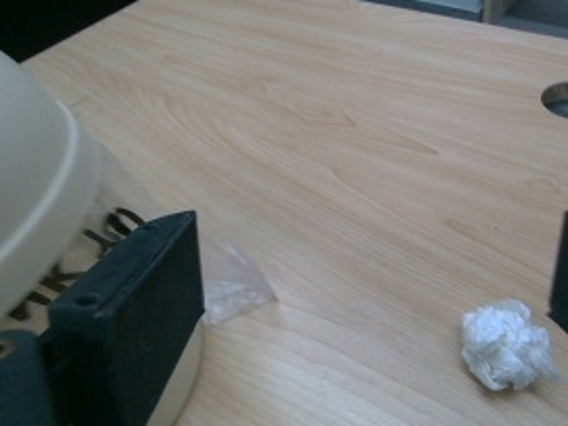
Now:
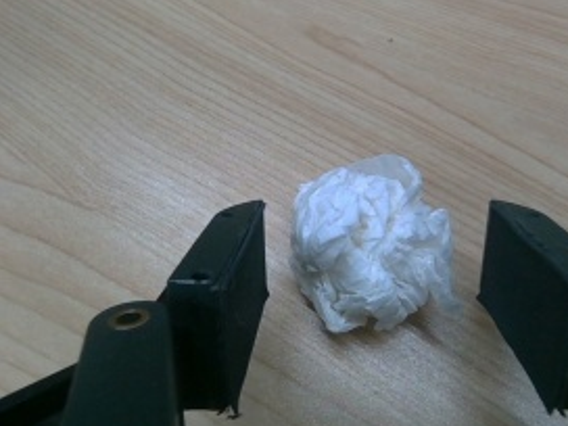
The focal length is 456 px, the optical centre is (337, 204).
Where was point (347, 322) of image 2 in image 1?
[499, 385]
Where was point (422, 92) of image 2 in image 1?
[519, 260]
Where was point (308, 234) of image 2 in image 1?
[479, 339]
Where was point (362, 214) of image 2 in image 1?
[504, 329]
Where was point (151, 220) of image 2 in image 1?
[376, 331]
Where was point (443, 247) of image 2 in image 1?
[546, 347]
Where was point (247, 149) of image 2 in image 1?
[423, 292]
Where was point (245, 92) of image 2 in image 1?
[416, 259]
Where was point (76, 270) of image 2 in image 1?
[341, 358]
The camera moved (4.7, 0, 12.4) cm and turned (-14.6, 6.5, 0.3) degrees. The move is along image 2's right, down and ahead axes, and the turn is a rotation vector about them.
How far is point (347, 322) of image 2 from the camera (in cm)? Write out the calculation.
Match in image 1: (499, 385)
Lens distortion: small
Without the rotation = (499, 385) rotated by (14.6, -6.5, -0.3) degrees = (435, 256)
Shift in x = 435 − 347 = 88 px
Pixels from centre = 435 − 337 = 98 px
Depth = (focal length × move right − pixels from centre × move ahead) ÷ shift = (456 × 4.7 − 98 × 12.4) ÷ 88 = (2143.2 − 1215.2) ÷ 88 = 928 ÷ 88 = 10.5 cm
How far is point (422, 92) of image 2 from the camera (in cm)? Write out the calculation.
Match in image 1: (519, 260)
Lens distortion: small
Without the rotation = (519, 260) rotated by (14.6, -6.5, -0.3) degrees = (461, 142)
Shift in y = 142 − 92 = 50 px
Pixels from centre = 142 − 204 = -62 px
Depth = (focal length × move down − pixels from centre × move ahead) ÷ shift = (456 × 0 − (-62) × 12.4) ÷ 50 = (0 − (-768.8)) ÷ 50 = 768.8 ÷ 50 = 15.4 cm
